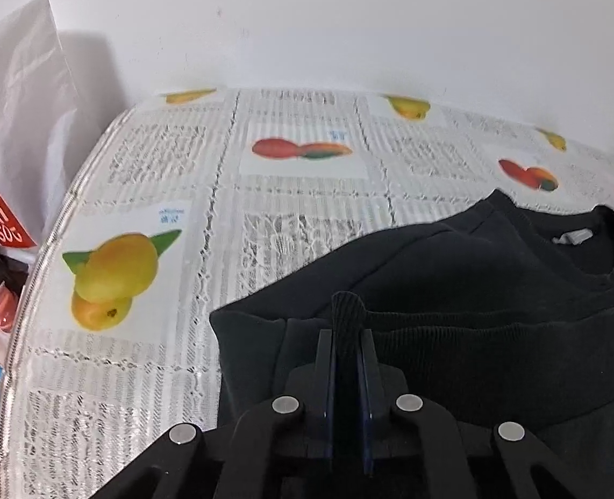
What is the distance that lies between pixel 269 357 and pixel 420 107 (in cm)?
33.6

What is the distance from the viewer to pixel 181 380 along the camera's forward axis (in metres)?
0.141

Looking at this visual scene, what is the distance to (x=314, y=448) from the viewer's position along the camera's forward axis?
0.066m

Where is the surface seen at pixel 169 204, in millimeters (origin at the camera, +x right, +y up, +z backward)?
(-94, 30, -211)

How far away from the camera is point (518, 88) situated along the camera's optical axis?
34.4 centimetres

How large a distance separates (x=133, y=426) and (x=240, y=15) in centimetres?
35.7

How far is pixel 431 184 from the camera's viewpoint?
25.1 centimetres

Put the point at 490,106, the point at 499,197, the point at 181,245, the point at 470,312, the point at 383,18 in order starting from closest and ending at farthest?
the point at 470,312 < the point at 181,245 < the point at 499,197 < the point at 383,18 < the point at 490,106

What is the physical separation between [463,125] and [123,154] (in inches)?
13.91

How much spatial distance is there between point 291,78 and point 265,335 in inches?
12.15

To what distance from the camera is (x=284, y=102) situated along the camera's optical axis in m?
0.320

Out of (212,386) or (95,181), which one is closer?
(212,386)

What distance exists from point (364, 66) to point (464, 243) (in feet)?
0.844

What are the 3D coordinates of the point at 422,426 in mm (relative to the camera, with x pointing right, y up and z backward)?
(25, -40, -64)

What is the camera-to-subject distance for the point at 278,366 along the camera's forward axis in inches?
4.75

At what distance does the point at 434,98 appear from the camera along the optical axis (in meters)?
0.363

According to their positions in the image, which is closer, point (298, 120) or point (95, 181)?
point (95, 181)

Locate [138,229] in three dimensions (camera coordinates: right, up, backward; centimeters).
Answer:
(-10.8, 1.3, -19.5)

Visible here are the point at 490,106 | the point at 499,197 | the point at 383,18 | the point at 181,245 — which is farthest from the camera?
the point at 490,106

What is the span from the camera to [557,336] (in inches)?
5.79

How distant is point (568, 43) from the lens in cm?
28.0

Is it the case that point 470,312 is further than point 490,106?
No

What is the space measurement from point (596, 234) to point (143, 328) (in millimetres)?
358
